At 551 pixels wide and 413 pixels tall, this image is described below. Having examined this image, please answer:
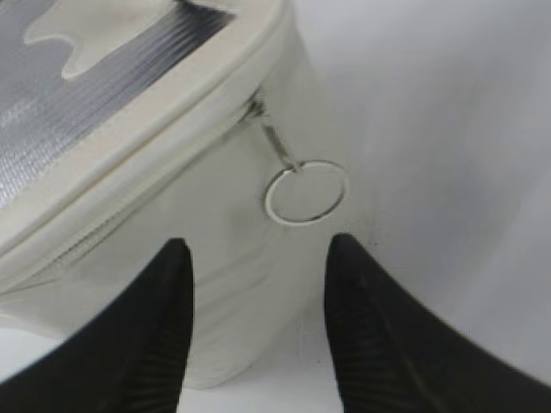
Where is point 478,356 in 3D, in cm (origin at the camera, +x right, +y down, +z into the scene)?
(2.9, 2.1, 7.4)

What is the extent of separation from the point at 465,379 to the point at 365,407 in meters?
0.03

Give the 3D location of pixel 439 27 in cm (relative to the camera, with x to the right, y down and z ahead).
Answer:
(9.2, -10.0, 27.5)

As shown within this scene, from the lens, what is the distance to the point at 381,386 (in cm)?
7.7

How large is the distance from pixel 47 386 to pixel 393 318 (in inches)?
2.07

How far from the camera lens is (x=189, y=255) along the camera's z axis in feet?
0.38

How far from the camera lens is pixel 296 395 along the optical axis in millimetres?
210

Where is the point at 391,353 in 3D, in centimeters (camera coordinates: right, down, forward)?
(1.7, 2.1, 7.4)

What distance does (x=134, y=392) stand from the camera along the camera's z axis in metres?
0.07

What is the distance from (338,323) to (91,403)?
2.29 inches

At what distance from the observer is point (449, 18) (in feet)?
0.91

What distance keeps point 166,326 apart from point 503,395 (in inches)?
2.26

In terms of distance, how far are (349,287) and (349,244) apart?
0.02m

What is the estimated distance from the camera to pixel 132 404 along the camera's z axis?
7.2cm

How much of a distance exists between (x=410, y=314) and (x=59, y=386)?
54 mm

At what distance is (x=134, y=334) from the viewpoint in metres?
0.08

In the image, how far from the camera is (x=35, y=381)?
67 millimetres

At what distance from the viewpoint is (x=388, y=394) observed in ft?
0.24
